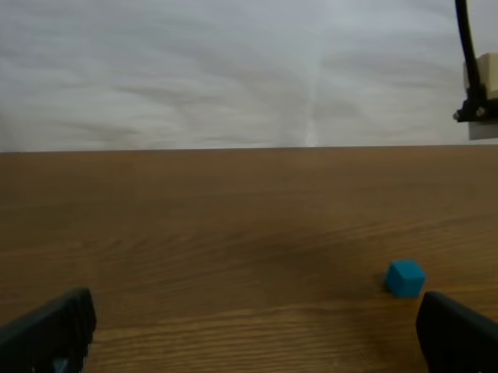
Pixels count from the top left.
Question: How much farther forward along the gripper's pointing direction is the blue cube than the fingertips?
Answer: Along the tool axis, the blue cube sits beyond the tool tip by 194 millimetres.

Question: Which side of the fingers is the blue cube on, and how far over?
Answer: Compared with the fingertips, the blue cube sits off to the side by 139 millimetres to the right.

